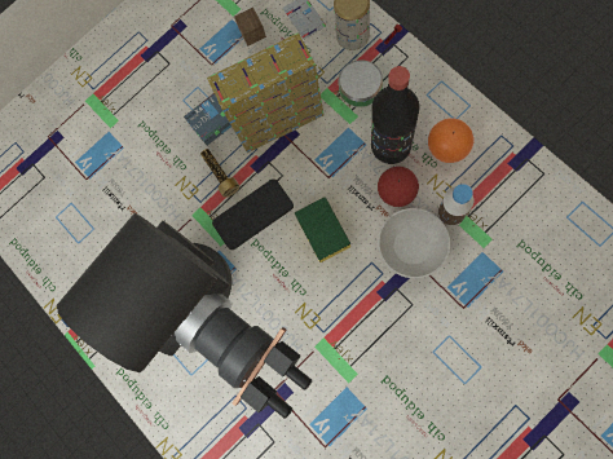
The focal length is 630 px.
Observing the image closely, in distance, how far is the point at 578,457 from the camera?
1.052 meters

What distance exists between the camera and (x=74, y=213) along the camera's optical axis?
122.0cm

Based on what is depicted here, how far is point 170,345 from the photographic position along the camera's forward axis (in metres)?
0.787

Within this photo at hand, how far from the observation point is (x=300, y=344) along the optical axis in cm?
112.9

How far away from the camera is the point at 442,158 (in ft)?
3.696

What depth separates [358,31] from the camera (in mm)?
1163

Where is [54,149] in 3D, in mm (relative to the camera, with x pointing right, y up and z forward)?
(-509, 162, 1252)

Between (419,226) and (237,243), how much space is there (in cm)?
33.7

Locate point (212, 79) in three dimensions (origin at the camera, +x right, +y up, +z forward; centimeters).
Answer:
(-15.2, 24.4, 100.7)

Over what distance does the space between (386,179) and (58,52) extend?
2.402 ft

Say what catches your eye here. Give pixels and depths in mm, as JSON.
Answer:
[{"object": "phone", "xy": [252, 213], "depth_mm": 1177}, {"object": "can", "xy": [352, 18], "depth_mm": 1118}, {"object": "block", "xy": [250, 26], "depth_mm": 1213}, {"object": "bowl", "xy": [414, 243], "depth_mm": 1142}]

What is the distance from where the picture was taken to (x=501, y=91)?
192.9cm

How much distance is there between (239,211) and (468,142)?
1.428 feet

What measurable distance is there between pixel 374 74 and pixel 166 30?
0.448 meters

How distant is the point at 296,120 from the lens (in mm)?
1175
